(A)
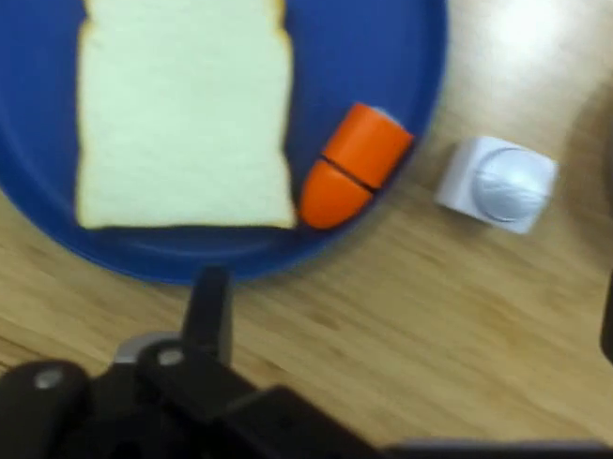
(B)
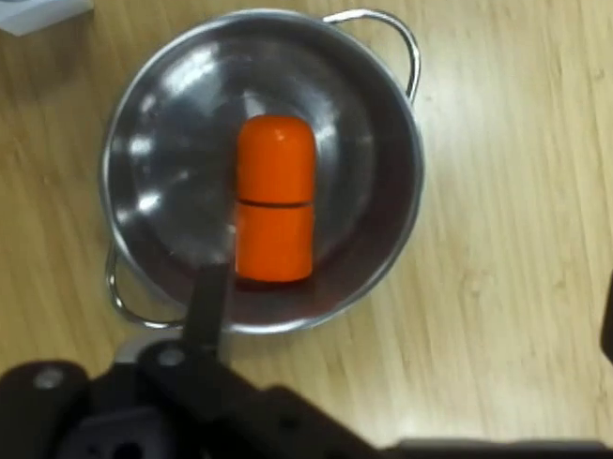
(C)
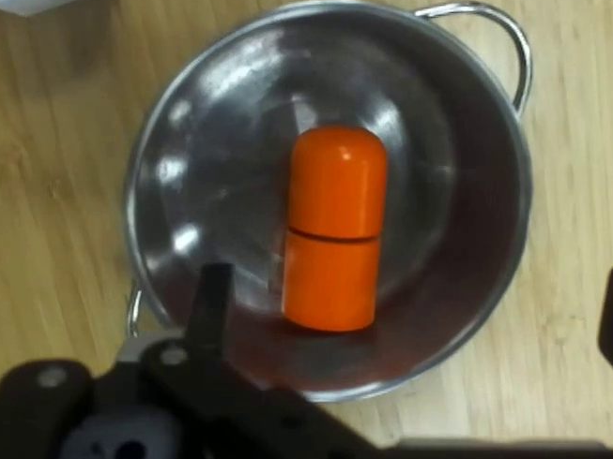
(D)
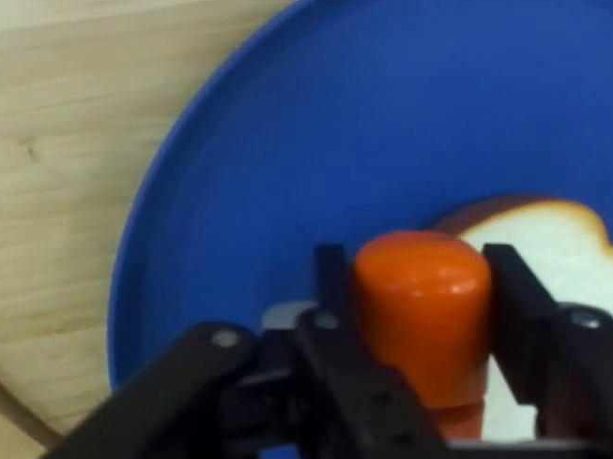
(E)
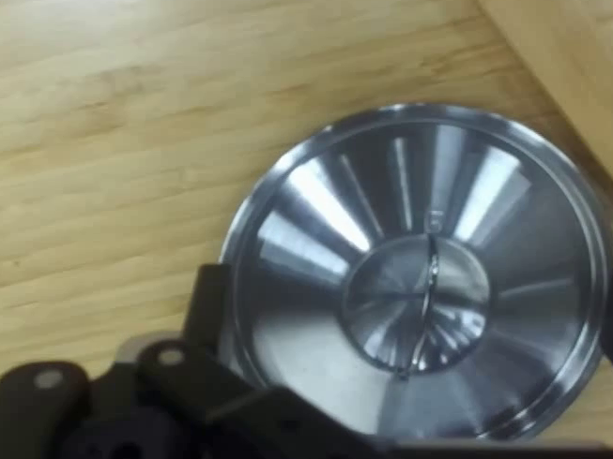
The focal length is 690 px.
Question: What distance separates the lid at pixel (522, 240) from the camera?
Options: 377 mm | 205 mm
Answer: 205 mm

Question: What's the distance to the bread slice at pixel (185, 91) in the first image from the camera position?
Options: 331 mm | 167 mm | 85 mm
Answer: 331 mm

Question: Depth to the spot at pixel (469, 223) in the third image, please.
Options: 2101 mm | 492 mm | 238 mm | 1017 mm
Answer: 238 mm

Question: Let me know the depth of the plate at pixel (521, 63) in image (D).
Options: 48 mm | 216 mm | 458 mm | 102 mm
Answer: 216 mm

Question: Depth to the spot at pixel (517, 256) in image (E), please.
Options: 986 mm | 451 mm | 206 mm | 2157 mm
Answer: 206 mm

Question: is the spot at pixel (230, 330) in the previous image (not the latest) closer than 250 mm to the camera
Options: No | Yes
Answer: Yes

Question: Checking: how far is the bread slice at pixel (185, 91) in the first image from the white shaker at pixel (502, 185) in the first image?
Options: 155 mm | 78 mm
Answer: 155 mm

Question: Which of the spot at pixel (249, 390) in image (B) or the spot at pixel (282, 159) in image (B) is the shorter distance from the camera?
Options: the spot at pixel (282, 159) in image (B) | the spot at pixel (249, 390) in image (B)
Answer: the spot at pixel (249, 390) in image (B)

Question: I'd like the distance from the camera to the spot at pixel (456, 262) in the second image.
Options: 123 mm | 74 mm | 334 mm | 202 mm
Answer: 334 mm

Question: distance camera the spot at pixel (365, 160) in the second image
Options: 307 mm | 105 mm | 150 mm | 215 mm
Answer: 307 mm

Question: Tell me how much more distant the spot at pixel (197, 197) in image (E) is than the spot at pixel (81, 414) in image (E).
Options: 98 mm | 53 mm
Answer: 98 mm

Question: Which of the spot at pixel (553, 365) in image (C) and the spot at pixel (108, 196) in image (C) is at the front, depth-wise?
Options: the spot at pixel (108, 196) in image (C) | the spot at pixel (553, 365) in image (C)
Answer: the spot at pixel (108, 196) in image (C)

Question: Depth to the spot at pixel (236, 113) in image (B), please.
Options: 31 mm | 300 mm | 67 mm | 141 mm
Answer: 300 mm

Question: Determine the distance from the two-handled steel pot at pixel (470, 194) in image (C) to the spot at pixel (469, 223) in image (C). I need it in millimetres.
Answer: 10 mm

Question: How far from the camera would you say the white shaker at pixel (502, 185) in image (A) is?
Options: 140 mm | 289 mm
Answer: 289 mm

